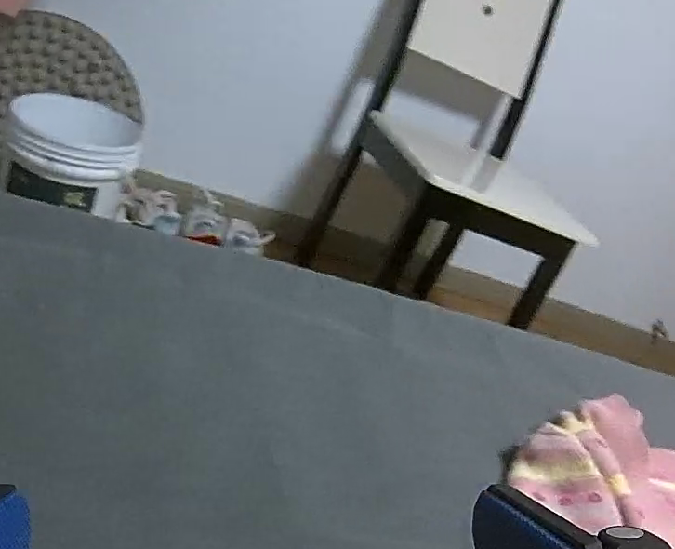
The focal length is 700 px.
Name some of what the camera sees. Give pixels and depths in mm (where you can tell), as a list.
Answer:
- white bucket [73,148]: 1080 mm
- white-seated chair [476,142]

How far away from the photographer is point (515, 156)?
1.794m

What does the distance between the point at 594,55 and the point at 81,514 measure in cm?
180.9

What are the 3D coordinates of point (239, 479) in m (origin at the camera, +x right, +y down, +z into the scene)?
(-0.038, 0.081, 0.268)

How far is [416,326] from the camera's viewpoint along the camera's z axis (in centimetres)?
44.5

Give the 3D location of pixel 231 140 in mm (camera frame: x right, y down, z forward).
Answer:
(-242, -316, 1607)

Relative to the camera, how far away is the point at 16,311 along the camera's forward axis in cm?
29.4

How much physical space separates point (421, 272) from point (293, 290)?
4.696 feet

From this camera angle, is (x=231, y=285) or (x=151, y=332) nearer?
(x=151, y=332)

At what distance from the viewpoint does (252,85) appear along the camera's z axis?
1.553 meters

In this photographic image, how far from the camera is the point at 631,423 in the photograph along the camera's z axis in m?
0.403

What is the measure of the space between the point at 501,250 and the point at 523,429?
1.573 metres

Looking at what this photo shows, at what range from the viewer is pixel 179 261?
0.391 m

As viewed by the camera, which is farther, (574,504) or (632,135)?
(632,135)

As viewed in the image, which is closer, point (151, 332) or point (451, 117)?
point (151, 332)

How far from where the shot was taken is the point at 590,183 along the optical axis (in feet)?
6.215

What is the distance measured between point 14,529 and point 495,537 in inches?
3.65

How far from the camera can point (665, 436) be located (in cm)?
46.6
